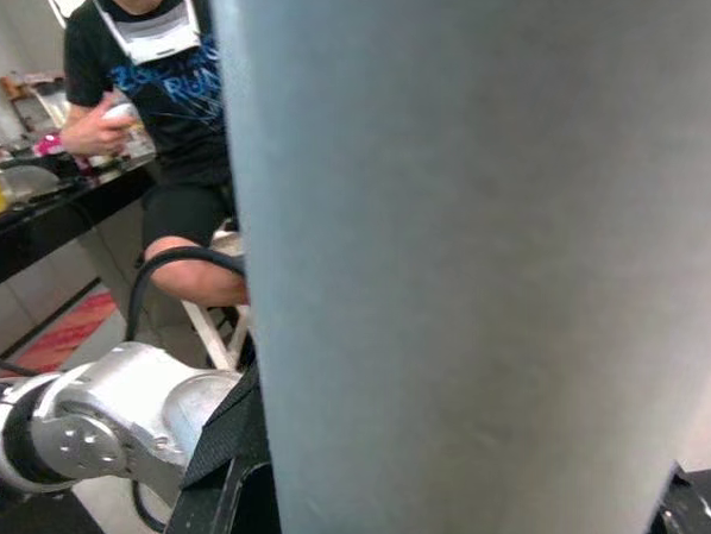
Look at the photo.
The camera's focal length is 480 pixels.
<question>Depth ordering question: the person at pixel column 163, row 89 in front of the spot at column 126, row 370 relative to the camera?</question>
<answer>No</answer>
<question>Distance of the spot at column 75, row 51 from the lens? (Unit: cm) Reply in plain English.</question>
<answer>In camera coordinates, the spot at column 75, row 51 has a depth of 99cm.</answer>
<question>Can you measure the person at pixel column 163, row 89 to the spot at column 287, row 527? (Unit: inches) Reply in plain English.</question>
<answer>The person at pixel column 163, row 89 and the spot at column 287, row 527 are 42in apart.</answer>
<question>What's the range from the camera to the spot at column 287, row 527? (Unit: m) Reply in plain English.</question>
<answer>The spot at column 287, row 527 sits 0.06m from the camera.</answer>
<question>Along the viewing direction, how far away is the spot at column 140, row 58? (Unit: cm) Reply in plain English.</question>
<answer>The spot at column 140, row 58 has a depth from the camera of 96cm.</answer>
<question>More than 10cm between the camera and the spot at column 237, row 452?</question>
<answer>No</answer>
